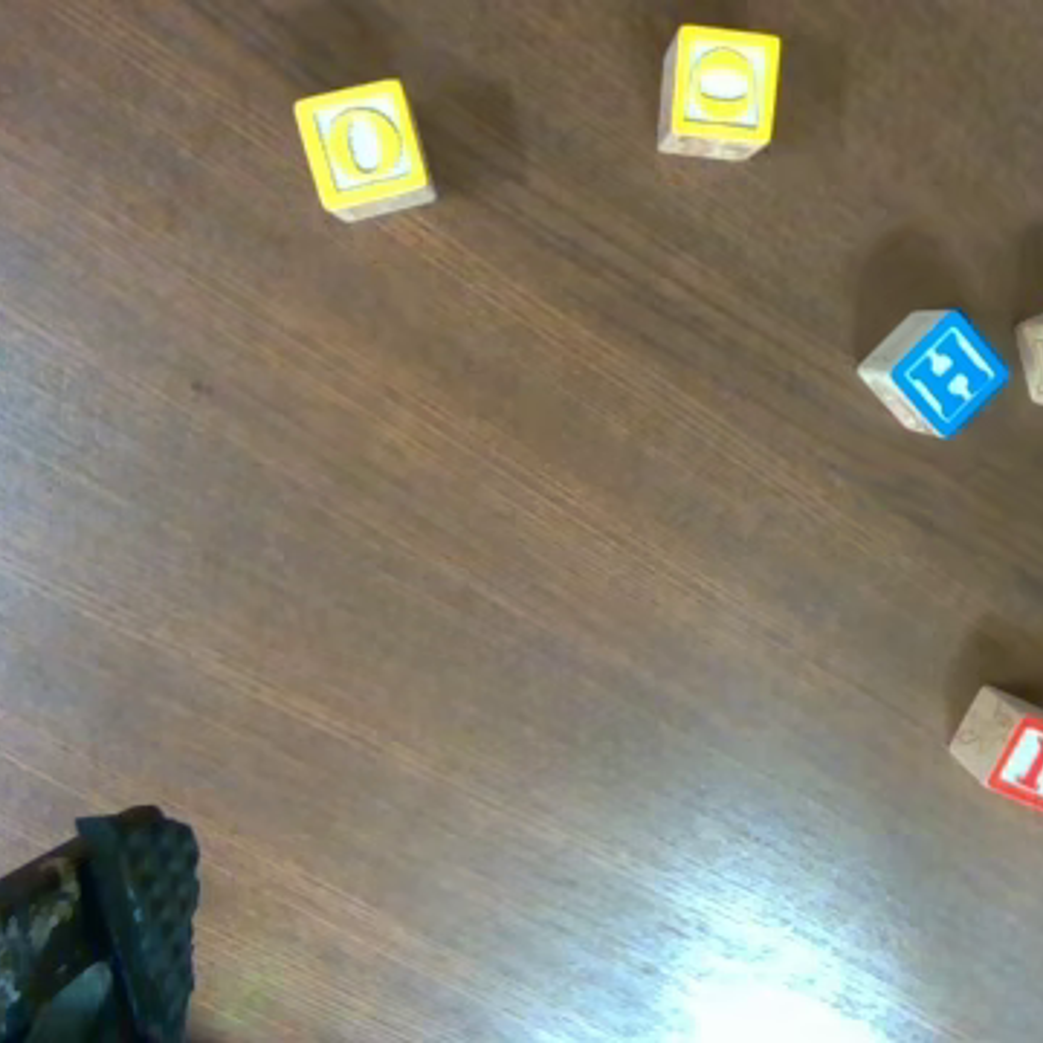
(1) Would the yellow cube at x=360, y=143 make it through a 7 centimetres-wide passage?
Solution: yes
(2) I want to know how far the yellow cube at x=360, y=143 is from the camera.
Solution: 26.3 centimetres
